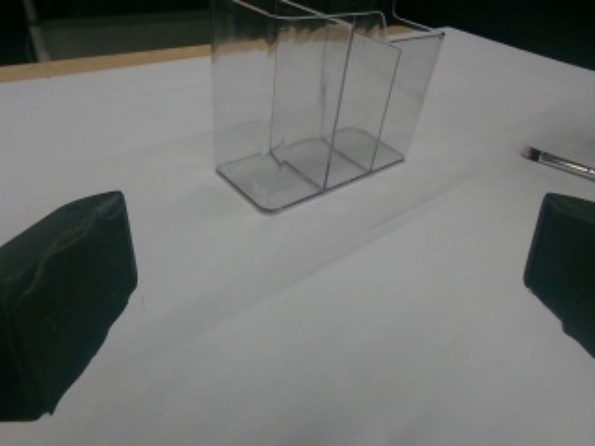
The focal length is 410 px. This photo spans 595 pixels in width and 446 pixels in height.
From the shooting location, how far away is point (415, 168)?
11.22 inches

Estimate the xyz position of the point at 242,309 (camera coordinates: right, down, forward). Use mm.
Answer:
(-23, 37, 172)

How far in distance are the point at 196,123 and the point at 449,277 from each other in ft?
0.694

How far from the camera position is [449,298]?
188 mm

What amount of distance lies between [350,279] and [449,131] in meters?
0.210

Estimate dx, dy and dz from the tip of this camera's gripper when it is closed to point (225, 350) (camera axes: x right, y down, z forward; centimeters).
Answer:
(-3.4, 5.4, 4.8)

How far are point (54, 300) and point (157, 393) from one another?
0.091 metres

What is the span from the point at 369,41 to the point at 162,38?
1.706m

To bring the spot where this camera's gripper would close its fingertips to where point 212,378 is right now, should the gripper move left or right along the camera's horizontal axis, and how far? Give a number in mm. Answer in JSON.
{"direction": "left", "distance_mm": 37}

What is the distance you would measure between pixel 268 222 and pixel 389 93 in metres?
0.103

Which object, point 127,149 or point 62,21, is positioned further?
point 62,21

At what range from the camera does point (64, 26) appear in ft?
4.685

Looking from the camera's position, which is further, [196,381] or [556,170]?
[556,170]

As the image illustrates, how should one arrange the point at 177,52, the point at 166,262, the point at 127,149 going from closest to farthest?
1. the point at 166,262
2. the point at 127,149
3. the point at 177,52

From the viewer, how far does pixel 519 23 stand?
87.7 cm

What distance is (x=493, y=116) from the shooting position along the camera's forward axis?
37.9 centimetres

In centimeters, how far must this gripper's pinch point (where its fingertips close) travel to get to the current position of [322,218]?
12.1

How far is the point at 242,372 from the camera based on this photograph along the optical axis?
0.149 metres

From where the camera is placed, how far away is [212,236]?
0.678ft

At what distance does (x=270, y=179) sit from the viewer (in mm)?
212

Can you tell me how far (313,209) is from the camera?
0.769 feet

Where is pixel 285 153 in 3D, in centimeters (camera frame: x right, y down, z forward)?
(-0.6, -3.6, 20.7)

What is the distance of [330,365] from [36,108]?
287 millimetres

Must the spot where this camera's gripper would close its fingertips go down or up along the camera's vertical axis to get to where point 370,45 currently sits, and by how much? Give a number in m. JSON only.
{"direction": "up", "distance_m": 0.085}

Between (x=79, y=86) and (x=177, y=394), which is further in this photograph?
(x=79, y=86)

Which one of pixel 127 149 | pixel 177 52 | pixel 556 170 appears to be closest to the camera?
pixel 127 149

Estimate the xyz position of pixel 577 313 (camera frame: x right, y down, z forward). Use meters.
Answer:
(0.050, 0.016, 0.071)
